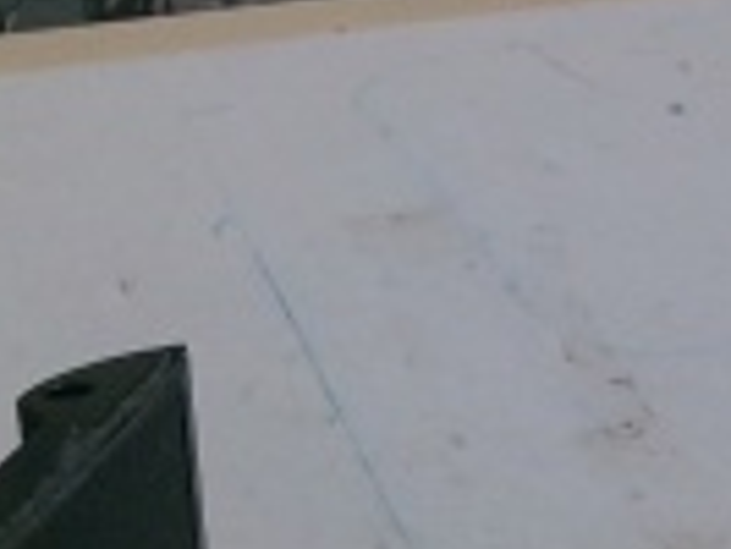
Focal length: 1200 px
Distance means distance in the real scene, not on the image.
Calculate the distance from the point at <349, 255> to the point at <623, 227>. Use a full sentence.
Between the point at <349, 255> and the point at <623, 227>, the distance is 74 mm.

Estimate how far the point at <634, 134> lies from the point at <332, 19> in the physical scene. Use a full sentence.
Going straight from the point at <332, 19> to the point at <634, 134> covers 163 mm.

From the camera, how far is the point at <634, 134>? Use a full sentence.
The range from the camera to the point at <634, 134> is 362 mm.

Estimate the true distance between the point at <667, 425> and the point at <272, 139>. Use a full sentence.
The estimated distance from the point at <272, 139> to the point at <667, 425> is 164 mm.

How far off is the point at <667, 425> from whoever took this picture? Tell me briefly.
The camera depth at the point at <667, 425> is 249 mm.

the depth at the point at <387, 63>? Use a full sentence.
The z-distance from the camera to the point at <387, 63> is 410 mm.

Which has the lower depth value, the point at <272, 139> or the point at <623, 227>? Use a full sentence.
Of the point at <272, 139> and the point at <623, 227>, the one in front from the camera's view is the point at <623, 227>.

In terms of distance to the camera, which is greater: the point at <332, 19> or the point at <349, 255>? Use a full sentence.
Checking the point at <332, 19> against the point at <349, 255>, the farther from the camera turns out to be the point at <332, 19>.

